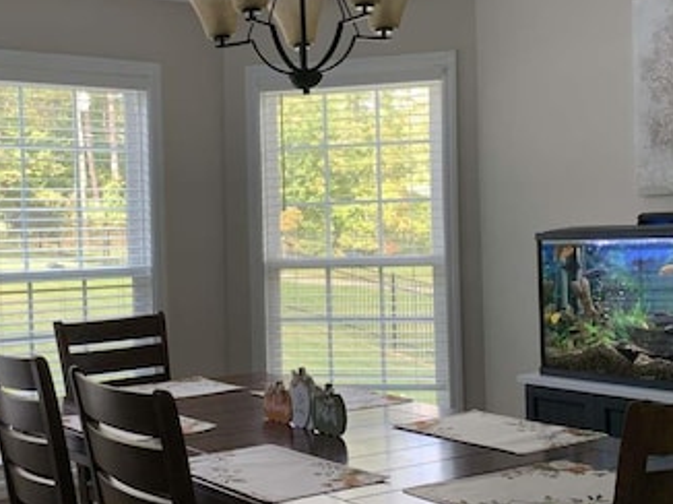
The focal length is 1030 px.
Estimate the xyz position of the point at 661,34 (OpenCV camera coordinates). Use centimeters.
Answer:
(122, -82, 397)

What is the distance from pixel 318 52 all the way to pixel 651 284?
2.14 meters

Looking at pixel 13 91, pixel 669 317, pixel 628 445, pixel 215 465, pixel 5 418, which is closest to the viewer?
pixel 628 445

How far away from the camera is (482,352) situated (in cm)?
481

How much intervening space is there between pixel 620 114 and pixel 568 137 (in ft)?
0.89

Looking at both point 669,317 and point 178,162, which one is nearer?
point 669,317

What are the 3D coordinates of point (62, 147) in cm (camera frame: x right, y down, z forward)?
(-122, -47, 452)

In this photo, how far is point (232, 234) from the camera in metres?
4.96

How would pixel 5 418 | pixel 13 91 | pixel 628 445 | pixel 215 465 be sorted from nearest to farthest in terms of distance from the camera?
pixel 628 445 < pixel 215 465 < pixel 5 418 < pixel 13 91

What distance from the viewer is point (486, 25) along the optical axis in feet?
15.5

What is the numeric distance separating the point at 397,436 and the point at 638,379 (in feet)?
4.02

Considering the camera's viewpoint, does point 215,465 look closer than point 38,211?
Yes

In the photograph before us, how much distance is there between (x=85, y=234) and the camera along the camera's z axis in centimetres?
460

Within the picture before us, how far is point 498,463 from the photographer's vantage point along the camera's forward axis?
238cm

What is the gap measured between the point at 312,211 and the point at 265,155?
36 cm

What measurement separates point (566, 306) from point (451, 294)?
40.5 inches

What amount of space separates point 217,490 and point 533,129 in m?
2.80

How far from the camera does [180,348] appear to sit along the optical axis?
4.85m

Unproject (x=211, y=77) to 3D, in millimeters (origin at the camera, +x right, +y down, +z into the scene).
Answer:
(-604, -842, 4934)

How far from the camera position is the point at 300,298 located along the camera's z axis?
4.95 m

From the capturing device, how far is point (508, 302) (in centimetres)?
468

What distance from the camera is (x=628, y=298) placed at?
3579 millimetres

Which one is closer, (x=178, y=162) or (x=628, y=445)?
(x=628, y=445)
